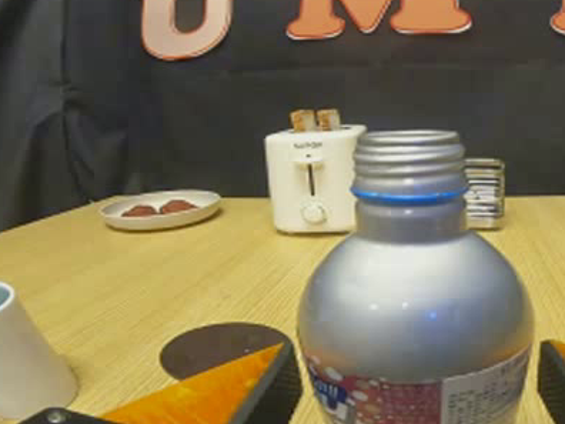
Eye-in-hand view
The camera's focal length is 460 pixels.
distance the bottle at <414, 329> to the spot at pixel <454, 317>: 11 millimetres
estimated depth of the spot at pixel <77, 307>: 446 millimetres
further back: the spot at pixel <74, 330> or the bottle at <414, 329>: the spot at pixel <74, 330>
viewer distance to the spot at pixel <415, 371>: 115 millimetres
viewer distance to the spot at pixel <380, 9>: 807 millimetres
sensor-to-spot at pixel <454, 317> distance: 114 millimetres
